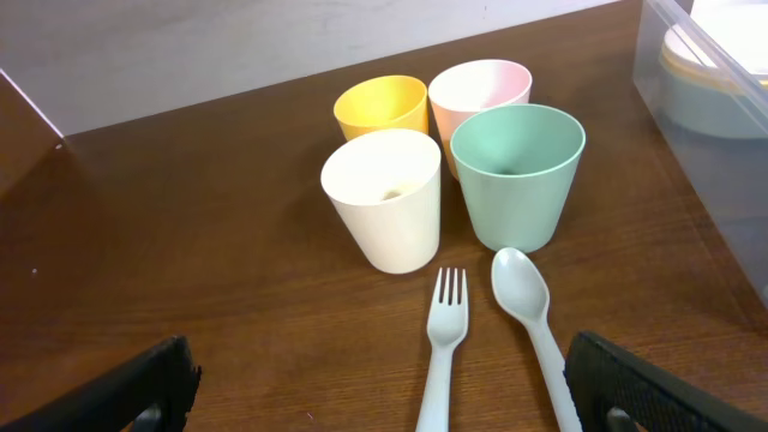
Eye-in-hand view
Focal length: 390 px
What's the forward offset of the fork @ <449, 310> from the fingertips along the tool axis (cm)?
The fingertips would draw level with the fork @ <449, 310> after a forward move of 13.1 centimetres.
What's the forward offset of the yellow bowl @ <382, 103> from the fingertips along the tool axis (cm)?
The fingertips would draw level with the yellow bowl @ <382, 103> after a forward move of 28.4 centimetres.
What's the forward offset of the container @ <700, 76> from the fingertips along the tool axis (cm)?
The fingertips would draw level with the container @ <700, 76> after a forward move of 18.9 centimetres.
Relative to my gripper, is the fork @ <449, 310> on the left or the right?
Aligning the TCP with the fork @ <449, 310> requires a shift to the right.
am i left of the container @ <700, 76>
Yes.
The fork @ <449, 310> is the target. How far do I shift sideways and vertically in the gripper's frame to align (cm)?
To line the gripper up with the fork @ <449, 310> in its own frame, it should move 4.2 centimetres to the right and 9.4 centimetres down.
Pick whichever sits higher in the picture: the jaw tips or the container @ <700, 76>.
The container @ <700, 76> is higher in the picture.
